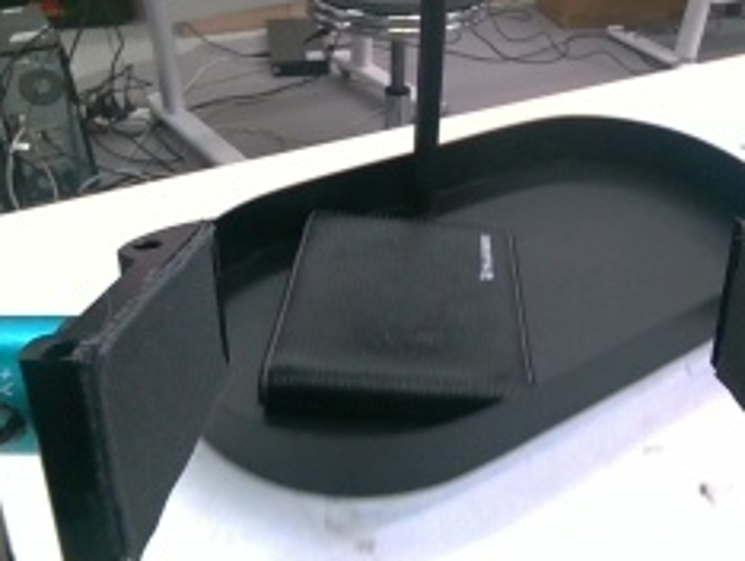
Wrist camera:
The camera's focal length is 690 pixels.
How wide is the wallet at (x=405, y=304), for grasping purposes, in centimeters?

9.5 cm or so.

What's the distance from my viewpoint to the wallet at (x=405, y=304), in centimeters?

It's roughly 27.8 cm from the lens.

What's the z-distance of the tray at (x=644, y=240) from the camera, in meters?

Approximately 0.349 m.

